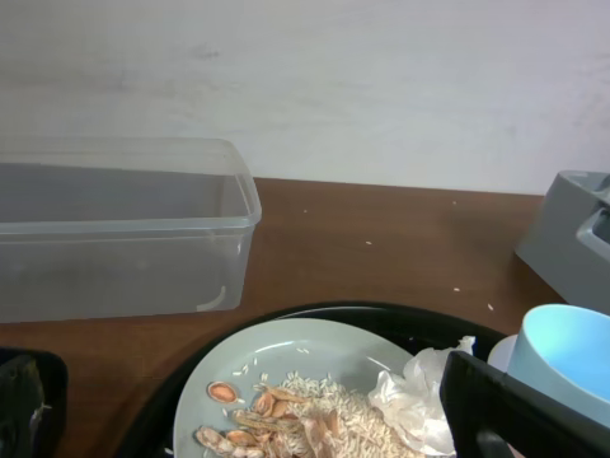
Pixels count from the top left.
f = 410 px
Would the gripper still be short of the white round plate @ (350, 354) after advancing 90 mm in the direction it points?
A: Yes B: No
Answer:
A: Yes
How far must the arm move sideways so the gripper is aligned with the white round plate @ (350, 354)?
A: left by 81 mm B: right by 81 mm
Answer:
B: right by 81 mm
